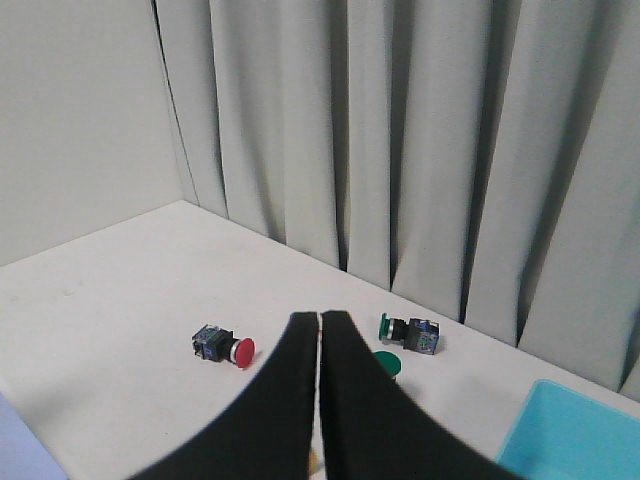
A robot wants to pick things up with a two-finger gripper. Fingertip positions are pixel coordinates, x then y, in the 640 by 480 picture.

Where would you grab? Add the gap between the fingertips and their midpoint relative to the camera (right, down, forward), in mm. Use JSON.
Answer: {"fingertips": [[190, 352], [255, 360]], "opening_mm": 90, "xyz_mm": [-124, 169, 649]}

